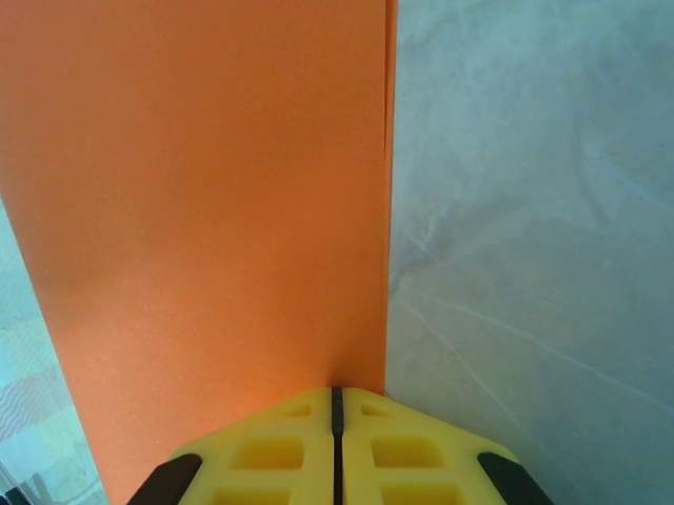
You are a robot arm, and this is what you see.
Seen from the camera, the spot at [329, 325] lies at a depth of 86 millimetres.
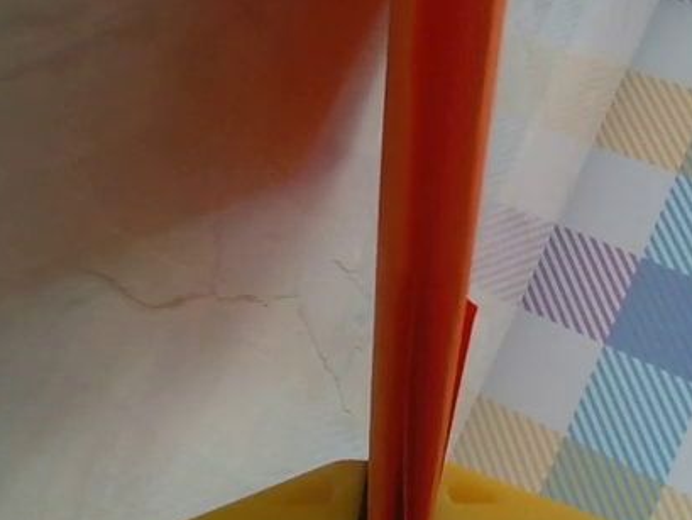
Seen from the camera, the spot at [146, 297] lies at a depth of 109 millimetres.
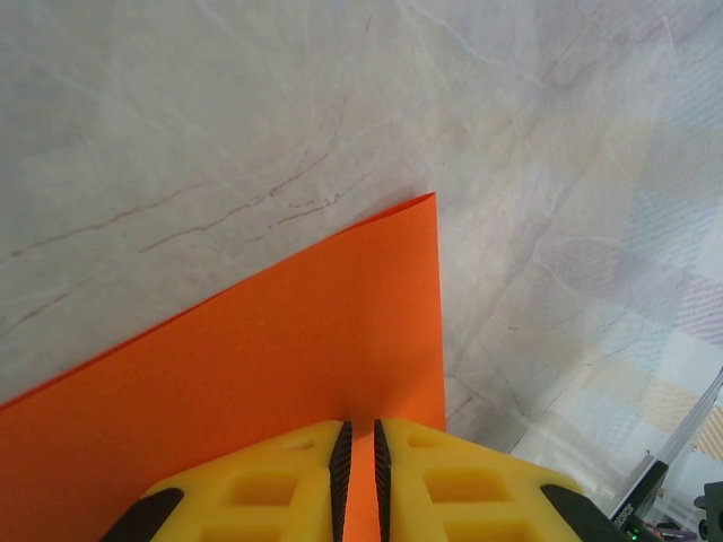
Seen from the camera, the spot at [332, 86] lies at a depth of 62 millimetres.
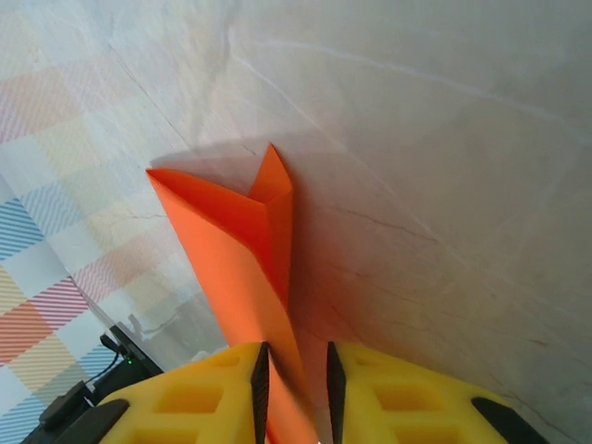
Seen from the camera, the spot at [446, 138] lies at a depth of 52 millimetres.
